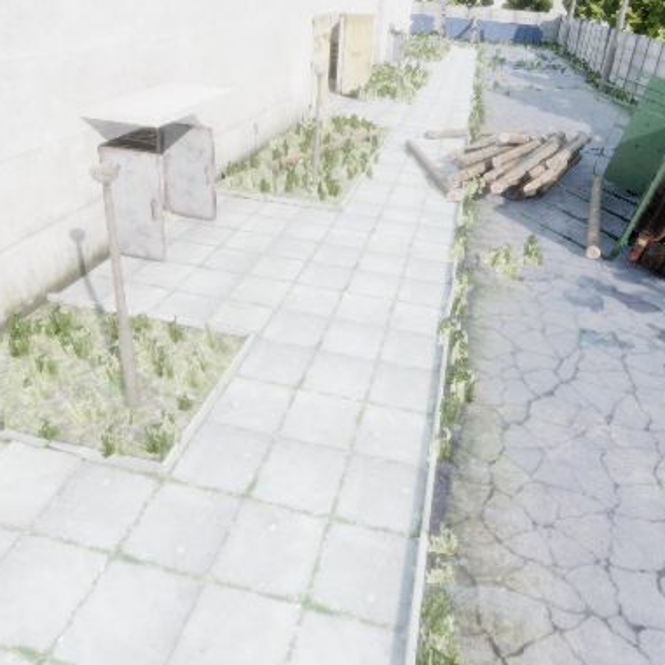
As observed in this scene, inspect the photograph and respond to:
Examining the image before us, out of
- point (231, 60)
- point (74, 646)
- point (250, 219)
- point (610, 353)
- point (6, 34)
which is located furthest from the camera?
point (231, 60)

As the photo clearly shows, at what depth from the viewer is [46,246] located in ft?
31.3

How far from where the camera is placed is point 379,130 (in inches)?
814

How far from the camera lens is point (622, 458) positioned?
24.7ft

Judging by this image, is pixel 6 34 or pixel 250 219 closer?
pixel 6 34

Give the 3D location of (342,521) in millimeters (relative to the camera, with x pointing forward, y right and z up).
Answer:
(6560, 137, -2034)

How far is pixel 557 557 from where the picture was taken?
6303mm

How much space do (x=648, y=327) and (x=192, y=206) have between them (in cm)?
1004

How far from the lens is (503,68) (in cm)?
4241

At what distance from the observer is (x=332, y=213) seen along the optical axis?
1408 centimetres

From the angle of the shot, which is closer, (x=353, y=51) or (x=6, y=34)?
(x=6, y=34)

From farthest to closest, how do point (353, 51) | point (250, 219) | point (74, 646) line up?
1. point (353, 51)
2. point (250, 219)
3. point (74, 646)

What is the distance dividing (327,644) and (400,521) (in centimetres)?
154

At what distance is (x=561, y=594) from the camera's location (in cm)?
596

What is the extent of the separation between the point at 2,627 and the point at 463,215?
39.6ft

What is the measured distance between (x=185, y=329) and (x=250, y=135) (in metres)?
9.88

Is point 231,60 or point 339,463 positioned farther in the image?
point 231,60

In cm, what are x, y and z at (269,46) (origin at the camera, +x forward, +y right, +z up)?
(1712, -203, 934)

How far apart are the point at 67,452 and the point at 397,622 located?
167 inches

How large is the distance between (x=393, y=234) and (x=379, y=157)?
21.5 feet

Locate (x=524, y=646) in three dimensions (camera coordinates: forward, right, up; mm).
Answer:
(5538, 1794, -2846)

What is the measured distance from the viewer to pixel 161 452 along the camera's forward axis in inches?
274

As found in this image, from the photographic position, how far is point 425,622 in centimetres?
568
